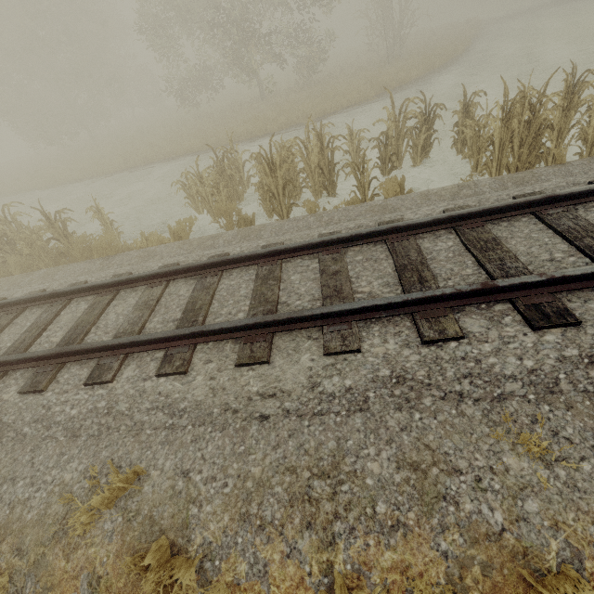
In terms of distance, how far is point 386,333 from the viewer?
317 centimetres

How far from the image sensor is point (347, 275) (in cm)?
398

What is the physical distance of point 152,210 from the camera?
36.5 ft

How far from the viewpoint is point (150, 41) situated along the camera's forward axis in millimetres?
17609

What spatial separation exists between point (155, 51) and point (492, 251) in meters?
23.6

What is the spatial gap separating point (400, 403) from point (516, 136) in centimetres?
554

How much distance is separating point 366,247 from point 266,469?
10.5 ft

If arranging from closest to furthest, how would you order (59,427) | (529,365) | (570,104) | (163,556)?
(163,556)
(529,365)
(59,427)
(570,104)

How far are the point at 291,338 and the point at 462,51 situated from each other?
26.5 metres

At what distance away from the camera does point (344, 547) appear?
214 cm

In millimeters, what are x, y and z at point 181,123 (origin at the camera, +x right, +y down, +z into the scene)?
(-8924, -13368, 22938)

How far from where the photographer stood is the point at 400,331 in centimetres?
315

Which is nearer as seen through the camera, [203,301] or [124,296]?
[203,301]

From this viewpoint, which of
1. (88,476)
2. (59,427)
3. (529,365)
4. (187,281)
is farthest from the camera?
(187,281)

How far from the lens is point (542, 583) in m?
1.84

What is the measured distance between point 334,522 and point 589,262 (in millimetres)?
3711

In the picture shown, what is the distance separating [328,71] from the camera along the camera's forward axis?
81.6ft

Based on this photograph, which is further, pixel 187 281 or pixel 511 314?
pixel 187 281

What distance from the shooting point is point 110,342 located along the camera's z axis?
3.81 m

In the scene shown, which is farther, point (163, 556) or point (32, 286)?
point (32, 286)

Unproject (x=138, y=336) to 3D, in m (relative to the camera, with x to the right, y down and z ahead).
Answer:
(-2.01, 0.50, 3.77)

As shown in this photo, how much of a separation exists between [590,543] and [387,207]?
192 inches
